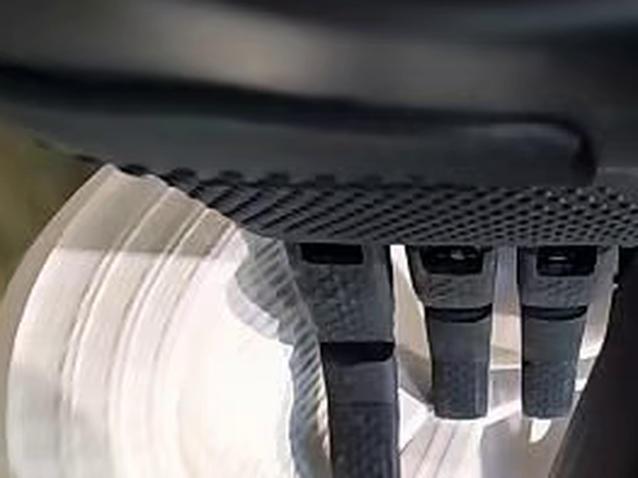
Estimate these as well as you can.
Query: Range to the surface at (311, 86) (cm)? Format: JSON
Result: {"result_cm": 5.7}
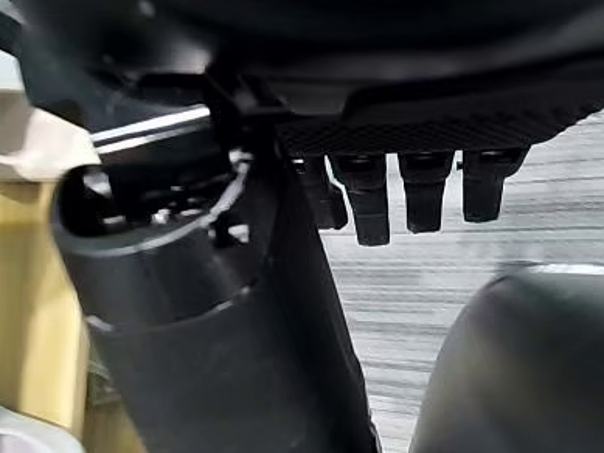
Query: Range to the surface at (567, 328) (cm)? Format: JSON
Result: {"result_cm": 10.0}
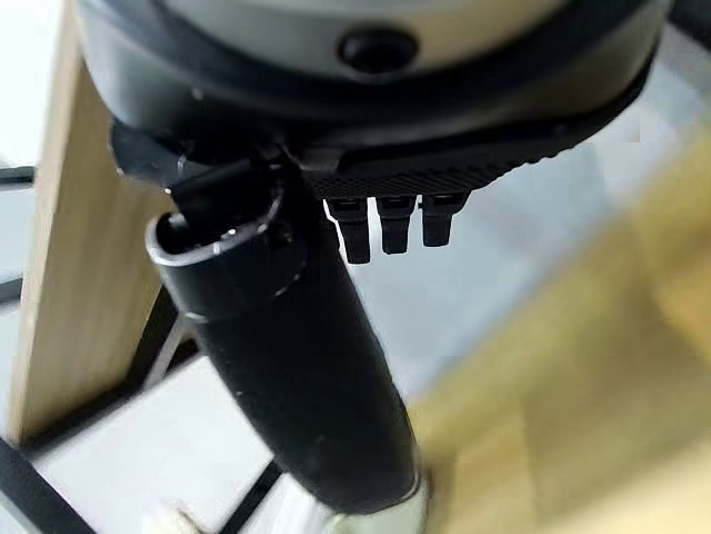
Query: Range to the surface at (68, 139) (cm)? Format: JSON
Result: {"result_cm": 15.9}
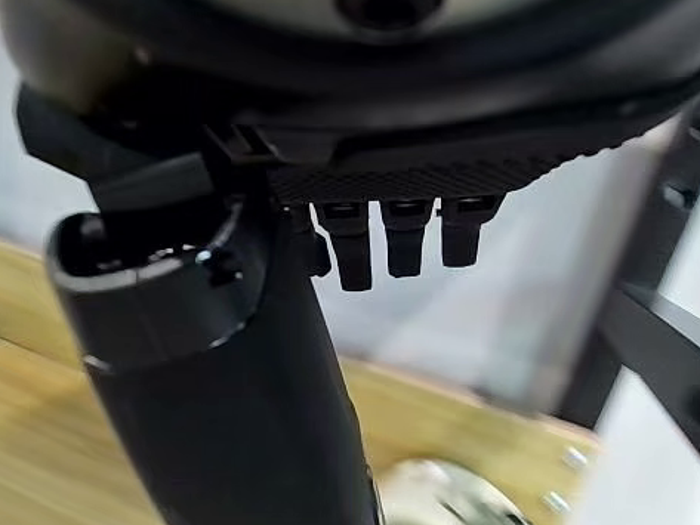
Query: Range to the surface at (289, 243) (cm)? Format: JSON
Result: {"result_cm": 6.5}
